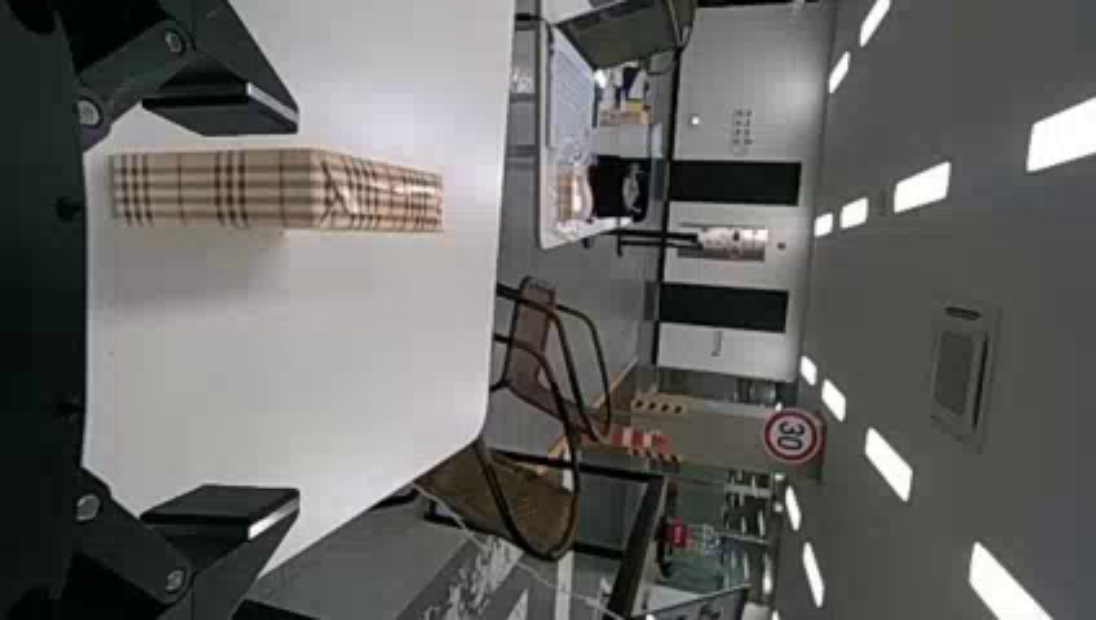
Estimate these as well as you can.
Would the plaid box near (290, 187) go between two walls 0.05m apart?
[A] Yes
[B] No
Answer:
A
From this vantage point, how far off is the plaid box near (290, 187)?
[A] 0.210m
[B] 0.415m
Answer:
A
